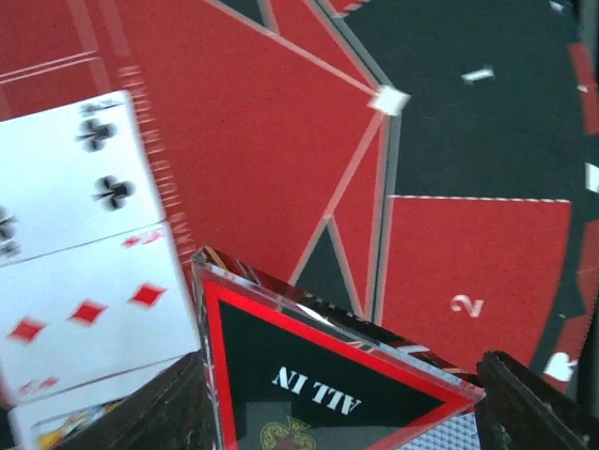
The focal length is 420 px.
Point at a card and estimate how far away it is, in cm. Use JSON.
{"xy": [77, 186], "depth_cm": 18.5}
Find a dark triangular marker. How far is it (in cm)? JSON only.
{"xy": [314, 406], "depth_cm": 8.7}
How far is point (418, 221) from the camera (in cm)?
19.9
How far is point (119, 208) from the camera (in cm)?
18.6
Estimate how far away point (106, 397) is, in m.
0.188
